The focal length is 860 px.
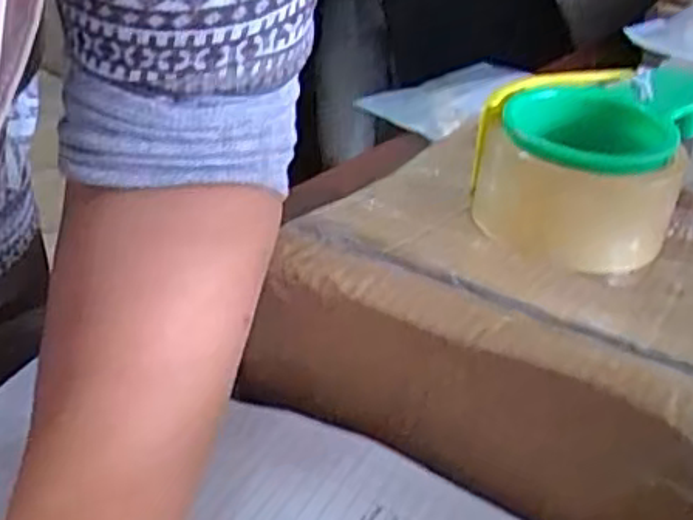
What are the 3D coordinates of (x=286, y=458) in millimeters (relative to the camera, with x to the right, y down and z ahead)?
(-23, 78, 340)

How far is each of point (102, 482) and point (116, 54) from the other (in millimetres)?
140

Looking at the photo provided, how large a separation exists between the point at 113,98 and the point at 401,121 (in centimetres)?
44.3

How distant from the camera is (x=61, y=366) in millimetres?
291

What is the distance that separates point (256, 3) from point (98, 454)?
152 mm

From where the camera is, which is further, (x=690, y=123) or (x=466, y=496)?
(x=690, y=123)

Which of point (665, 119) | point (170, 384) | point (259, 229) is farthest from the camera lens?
point (665, 119)

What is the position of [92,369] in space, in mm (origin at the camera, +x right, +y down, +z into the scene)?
(-82, 35, 282)

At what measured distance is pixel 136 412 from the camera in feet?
0.900

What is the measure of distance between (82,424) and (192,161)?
0.101 m

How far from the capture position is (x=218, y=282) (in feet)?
0.994

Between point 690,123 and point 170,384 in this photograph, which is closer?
point 170,384

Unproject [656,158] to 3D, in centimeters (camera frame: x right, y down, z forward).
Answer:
(13.7, -4.5, 37.8)

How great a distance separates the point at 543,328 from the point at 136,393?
6.03 inches

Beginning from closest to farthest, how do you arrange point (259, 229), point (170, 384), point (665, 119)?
point (170, 384)
point (259, 229)
point (665, 119)

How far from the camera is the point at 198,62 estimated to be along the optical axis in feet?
0.956

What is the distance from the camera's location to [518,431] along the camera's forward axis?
0.321 metres

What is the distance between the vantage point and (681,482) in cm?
29.9

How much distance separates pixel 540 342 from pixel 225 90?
14.8 centimetres

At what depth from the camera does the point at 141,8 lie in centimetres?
27.9

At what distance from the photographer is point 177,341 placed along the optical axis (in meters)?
0.290

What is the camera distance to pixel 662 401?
0.299m
